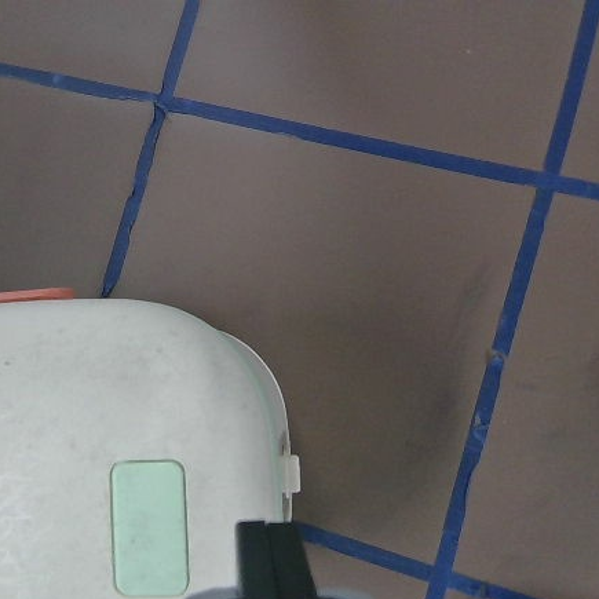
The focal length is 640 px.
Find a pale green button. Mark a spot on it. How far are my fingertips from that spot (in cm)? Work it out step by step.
Where the fingertips would meet: pixel (266, 561), depth ≈ 16.0 cm
Pale green button: pixel (150, 537), depth ≈ 21.3 cm
Forward = object depth - fingertip depth = 21.3 - 16.0 = 5.3 cm
Right of the fingertips ≈ -3.4 cm
Down from the fingertips ≈ 1.1 cm
Straight-line distance = sqrt(forward^2 + right^2 + down^2) = sqrt(5.3^2 + (-3.4)^2 + 1.1^2) = 6.4 cm
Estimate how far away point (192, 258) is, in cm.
41.2
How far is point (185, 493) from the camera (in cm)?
21.3
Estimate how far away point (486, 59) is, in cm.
38.5
